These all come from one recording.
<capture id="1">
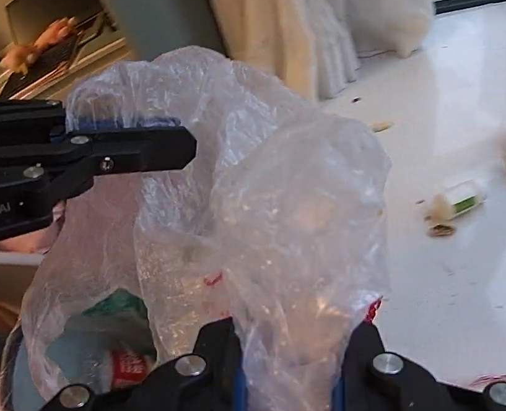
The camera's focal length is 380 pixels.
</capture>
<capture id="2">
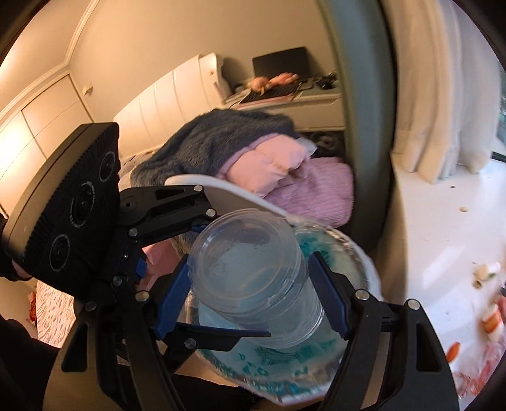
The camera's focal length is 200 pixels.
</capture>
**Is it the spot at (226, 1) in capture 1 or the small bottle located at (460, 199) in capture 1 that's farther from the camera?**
spot at (226, 1) in capture 1

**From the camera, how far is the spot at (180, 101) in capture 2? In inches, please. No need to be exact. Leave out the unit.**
45

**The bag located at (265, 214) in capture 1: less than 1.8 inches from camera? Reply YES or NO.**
NO

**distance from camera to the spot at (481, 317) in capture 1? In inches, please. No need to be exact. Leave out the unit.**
12

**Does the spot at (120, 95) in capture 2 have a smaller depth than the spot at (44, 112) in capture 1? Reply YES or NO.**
NO

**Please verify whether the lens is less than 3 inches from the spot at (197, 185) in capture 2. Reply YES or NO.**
NO

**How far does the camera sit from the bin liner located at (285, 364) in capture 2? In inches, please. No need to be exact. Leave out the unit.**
9

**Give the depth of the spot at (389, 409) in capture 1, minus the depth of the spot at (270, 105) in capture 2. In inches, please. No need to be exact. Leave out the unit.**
-24

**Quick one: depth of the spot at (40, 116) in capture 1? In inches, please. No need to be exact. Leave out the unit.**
6

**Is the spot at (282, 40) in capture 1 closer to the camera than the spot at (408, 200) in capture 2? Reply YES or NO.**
NO

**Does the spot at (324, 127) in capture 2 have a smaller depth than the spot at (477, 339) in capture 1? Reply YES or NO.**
NO

